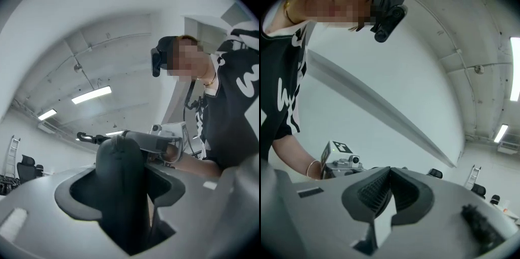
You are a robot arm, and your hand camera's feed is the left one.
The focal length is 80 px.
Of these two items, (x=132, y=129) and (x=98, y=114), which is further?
(x=132, y=129)

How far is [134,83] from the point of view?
81.30 inches

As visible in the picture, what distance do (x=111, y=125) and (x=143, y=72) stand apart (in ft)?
9.83

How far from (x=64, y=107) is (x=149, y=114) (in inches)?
145.50

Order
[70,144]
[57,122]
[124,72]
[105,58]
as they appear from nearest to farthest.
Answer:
[105,58]
[124,72]
[57,122]
[70,144]

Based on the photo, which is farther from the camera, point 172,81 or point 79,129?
point 79,129

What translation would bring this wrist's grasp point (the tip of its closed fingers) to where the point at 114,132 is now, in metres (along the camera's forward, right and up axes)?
(4.471, -0.940, -0.121)

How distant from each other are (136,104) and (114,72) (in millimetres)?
1481

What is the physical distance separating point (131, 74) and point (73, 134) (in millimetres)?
4846

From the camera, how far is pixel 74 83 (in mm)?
1642

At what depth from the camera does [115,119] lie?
3626 millimetres

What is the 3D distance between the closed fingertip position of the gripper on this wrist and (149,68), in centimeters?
233.1

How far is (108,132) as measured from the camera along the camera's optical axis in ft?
15.39

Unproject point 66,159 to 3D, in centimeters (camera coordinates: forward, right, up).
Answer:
(384.2, -406.5, -205.3)

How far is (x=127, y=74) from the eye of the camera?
69.80 inches

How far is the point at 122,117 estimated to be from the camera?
3.52 meters

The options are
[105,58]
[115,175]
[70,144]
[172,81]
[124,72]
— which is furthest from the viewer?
[70,144]

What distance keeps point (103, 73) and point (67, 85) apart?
45.86 inches

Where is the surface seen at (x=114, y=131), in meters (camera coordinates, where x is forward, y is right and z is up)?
(4.697, -0.901, -0.112)

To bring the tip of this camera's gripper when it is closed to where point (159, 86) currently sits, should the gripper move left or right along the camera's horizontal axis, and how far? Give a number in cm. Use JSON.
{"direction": "right", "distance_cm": 98.4}

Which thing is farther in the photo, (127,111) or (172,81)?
(127,111)

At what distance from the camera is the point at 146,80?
6.554 feet

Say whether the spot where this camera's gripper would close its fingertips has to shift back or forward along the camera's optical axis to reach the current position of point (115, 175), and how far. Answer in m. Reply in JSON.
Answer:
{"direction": "back", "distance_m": 0.032}

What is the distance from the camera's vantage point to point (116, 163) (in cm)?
8.3

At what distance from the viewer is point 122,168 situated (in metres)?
0.08

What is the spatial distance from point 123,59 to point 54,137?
513.6cm

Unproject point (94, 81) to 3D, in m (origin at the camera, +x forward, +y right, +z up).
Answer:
(1.766, -0.956, 1.354)
